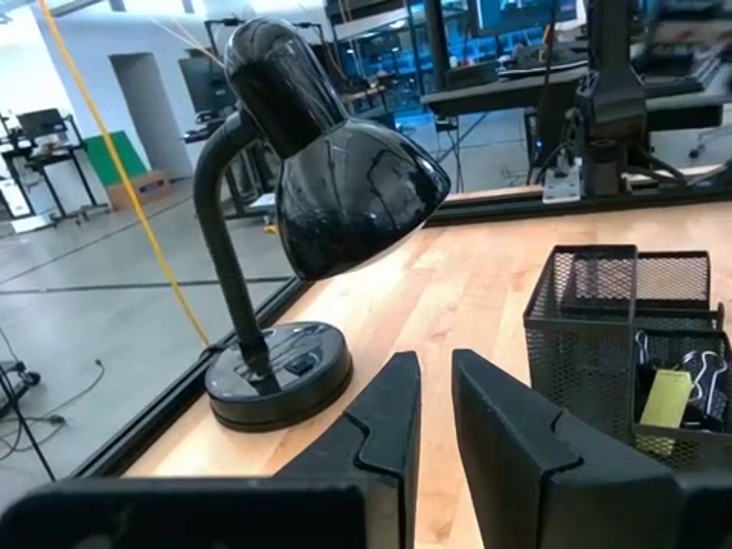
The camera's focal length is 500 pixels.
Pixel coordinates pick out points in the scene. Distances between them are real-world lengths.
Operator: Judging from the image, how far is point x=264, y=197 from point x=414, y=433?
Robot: Roughly 471.4 cm
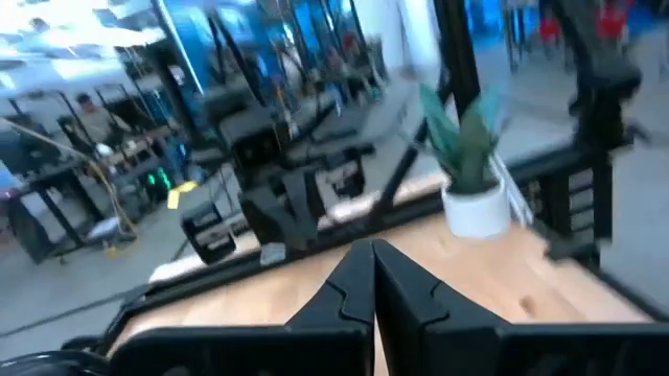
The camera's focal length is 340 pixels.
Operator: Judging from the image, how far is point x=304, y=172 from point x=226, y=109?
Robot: Roughly 10.5 cm
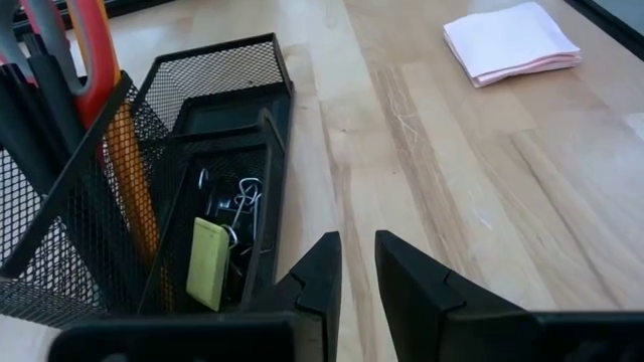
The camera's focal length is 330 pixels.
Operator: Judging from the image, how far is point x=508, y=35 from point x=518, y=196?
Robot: Roughly 14.4 cm
